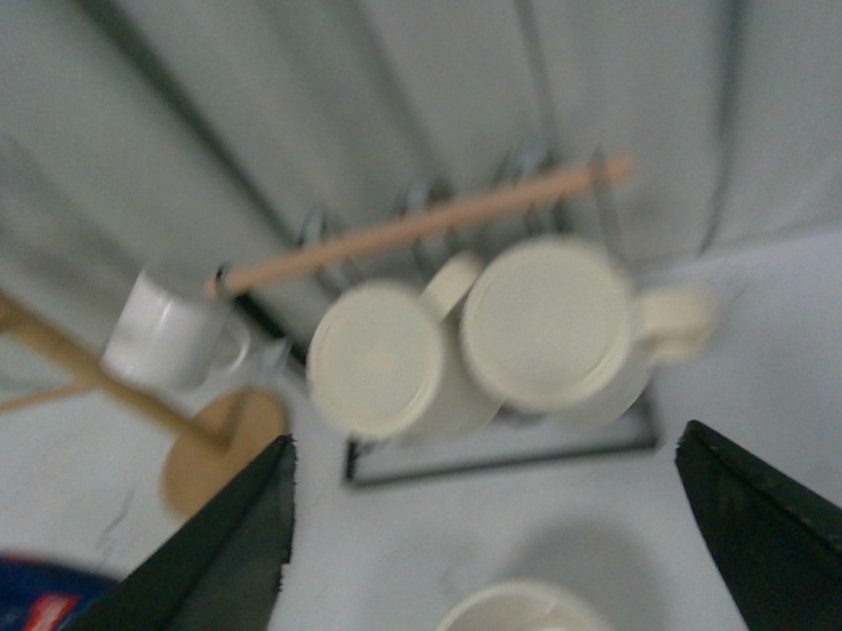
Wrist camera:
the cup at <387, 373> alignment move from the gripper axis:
left by 0.023 metres; down by 0.066 metres
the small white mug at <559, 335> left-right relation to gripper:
right
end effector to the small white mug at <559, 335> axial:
0.099 metres
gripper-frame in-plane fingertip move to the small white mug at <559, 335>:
right by 0.046 metres; down by 0.038 metres
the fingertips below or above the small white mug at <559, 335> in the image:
below
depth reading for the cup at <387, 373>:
0.231 metres
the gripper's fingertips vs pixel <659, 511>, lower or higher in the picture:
higher
